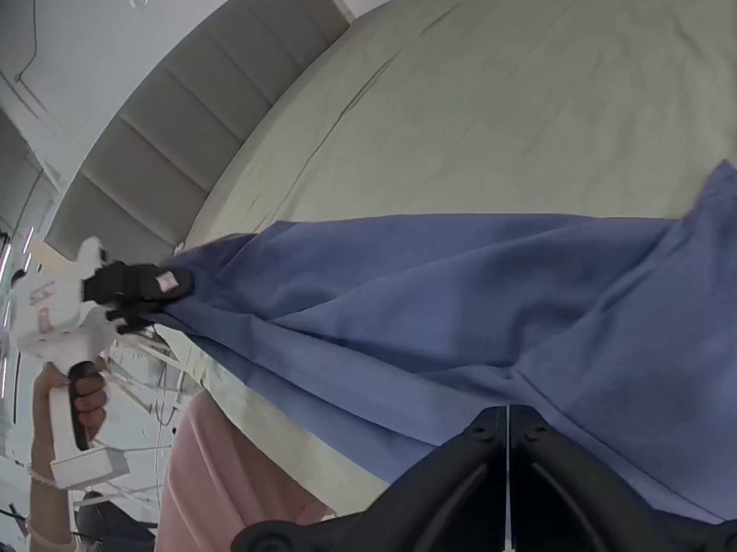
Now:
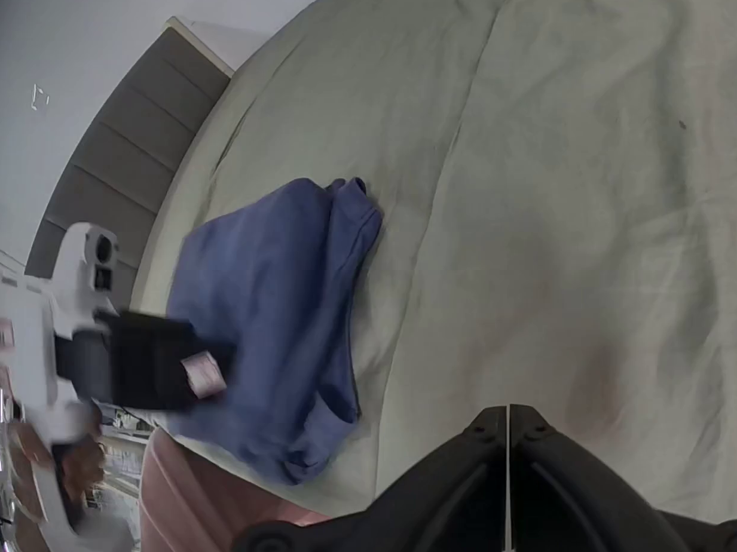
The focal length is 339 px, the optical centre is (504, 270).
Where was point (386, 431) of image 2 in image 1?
hidden
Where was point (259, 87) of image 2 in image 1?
[400, 43]
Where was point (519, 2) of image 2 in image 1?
out of view
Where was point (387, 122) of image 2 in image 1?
[629, 156]
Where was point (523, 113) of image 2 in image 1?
out of view
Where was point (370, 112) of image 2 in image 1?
[600, 132]
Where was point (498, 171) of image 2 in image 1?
out of view
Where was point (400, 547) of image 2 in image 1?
on the gripper
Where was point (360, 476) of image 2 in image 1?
out of view
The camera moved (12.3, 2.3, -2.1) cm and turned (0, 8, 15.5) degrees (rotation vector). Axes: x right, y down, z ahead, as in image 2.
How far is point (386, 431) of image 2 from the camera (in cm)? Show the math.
Match in image 1: hidden, so can't triangulate
Estimated depth ~ 14.9 cm
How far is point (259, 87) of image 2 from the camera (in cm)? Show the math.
Match in image 1: (400, 43)
Lens distortion: too large to triangulate
Estimated depth ~ 49.0 cm
